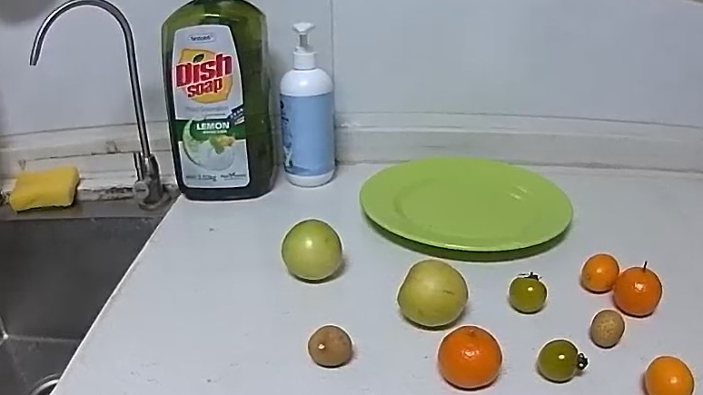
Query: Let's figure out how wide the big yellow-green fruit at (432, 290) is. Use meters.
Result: 0.048 m
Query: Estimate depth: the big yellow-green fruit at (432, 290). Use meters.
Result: 0.393 m
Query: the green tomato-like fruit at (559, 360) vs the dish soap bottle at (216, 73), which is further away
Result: The dish soap bottle
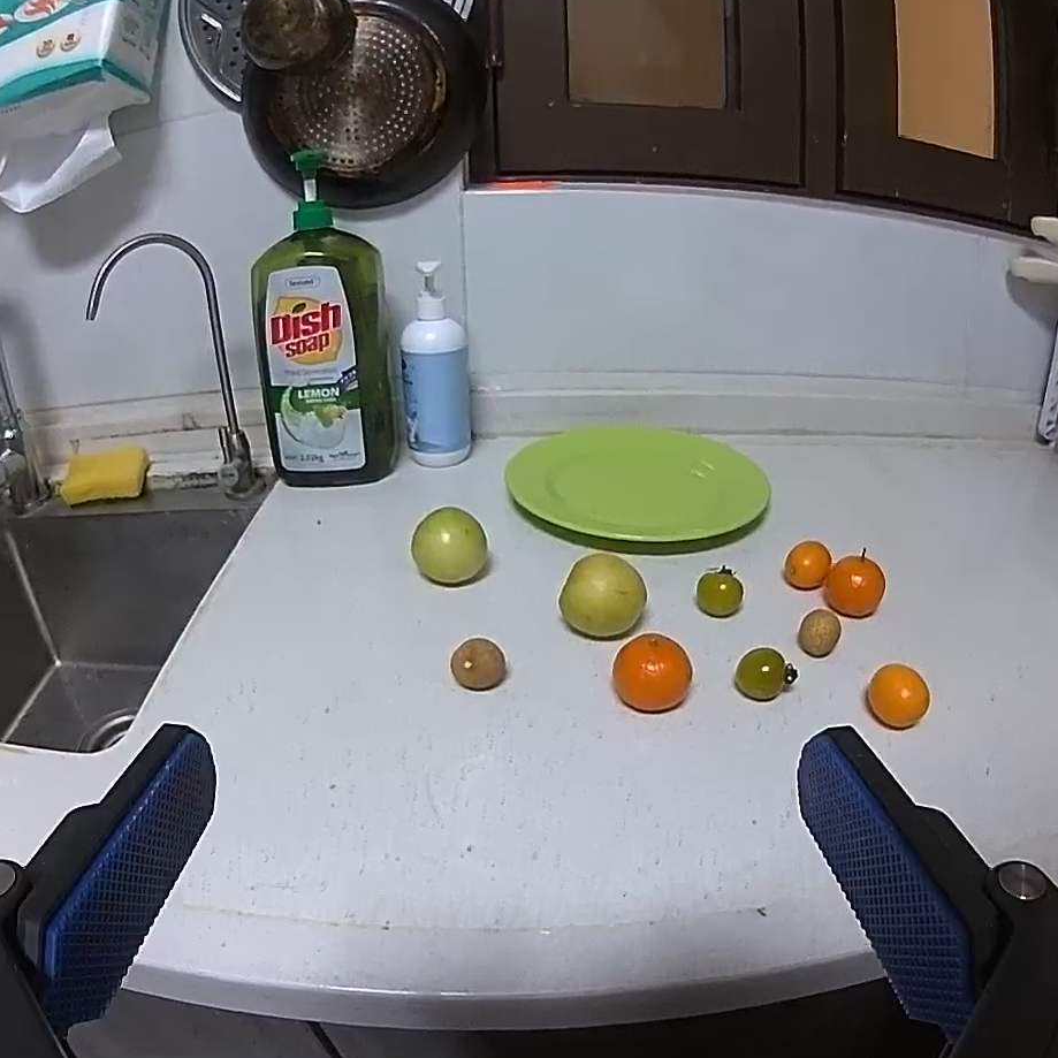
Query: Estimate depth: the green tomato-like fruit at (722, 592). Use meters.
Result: 0.426 m
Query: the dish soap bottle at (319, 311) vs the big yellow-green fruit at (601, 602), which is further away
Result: The dish soap bottle
